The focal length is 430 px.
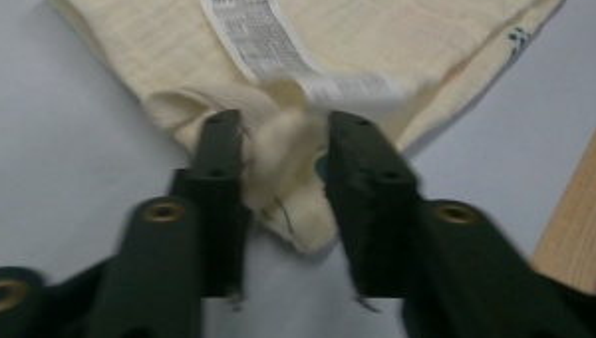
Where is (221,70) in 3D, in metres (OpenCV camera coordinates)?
(-0.027, -0.034, 0.147)

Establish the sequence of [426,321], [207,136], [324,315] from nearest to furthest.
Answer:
[426,321], [207,136], [324,315]

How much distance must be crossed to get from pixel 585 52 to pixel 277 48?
0.137 m

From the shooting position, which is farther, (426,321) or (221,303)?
(221,303)

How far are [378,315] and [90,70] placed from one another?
12.2 cm

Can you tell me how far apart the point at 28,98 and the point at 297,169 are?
9.4cm

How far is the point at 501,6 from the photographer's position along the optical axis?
7.74 inches

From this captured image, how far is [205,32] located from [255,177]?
0.262ft

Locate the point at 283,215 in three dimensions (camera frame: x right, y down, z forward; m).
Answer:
(-0.004, 0.012, 0.110)

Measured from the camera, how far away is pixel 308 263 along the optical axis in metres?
0.120

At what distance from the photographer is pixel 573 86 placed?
18.4 cm

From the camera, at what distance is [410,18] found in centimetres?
18.3

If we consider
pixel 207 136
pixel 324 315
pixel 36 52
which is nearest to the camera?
pixel 207 136

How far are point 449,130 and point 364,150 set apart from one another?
0.263 ft

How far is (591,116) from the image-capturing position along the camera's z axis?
17.7 cm

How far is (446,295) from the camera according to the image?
0.211ft

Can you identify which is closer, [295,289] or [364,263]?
[364,263]

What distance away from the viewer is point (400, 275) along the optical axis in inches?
3.30

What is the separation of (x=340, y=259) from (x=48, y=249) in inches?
3.11

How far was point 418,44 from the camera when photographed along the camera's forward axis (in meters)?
0.175

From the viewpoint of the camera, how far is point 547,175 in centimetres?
15.6

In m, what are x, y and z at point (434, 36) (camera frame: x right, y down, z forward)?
(0.054, -0.053, 0.178)

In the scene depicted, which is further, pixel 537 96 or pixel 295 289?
pixel 537 96
